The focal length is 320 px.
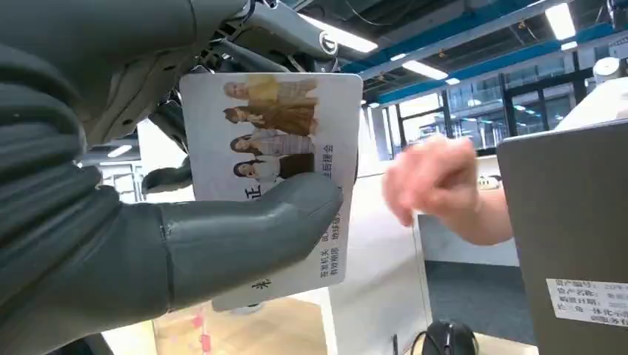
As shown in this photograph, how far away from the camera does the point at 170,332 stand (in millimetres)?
395

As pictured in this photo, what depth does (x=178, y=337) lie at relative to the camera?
394mm
